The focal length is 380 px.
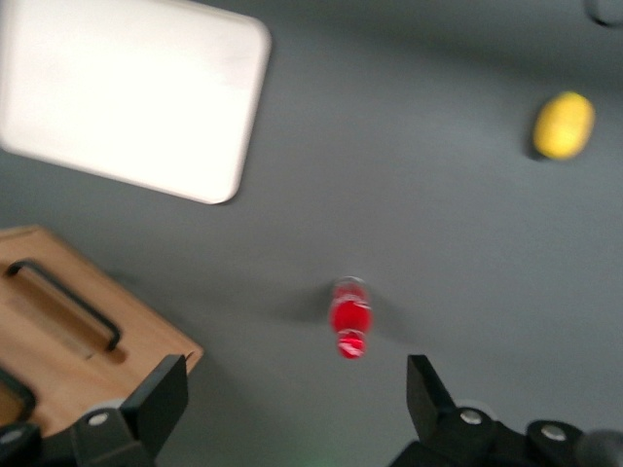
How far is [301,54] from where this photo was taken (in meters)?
0.539

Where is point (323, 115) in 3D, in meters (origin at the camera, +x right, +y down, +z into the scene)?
(0.011, -0.175, 0.553)

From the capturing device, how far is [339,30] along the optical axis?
20.87 inches

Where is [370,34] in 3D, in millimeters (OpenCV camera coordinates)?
(77, -284, 529)

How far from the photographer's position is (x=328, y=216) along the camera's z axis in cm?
58.1

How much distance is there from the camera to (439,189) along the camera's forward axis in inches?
22.21

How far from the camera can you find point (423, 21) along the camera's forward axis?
20.57 inches

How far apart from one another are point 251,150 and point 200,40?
17.3 centimetres

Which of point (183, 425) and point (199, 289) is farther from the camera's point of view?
point (183, 425)

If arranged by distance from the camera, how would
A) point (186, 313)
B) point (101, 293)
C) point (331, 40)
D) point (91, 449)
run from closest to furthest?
point (91, 449) < point (331, 40) < point (101, 293) < point (186, 313)

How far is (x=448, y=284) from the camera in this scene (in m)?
0.591

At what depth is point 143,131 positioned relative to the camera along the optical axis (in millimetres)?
570

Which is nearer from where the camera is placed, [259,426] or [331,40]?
[331,40]

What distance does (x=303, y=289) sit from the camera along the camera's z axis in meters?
0.605

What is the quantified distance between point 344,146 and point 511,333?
401 millimetres

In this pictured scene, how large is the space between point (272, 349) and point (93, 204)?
0.372 m

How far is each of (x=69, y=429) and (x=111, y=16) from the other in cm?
62.0

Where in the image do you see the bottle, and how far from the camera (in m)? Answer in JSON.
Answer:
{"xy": [349, 317], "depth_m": 0.468}
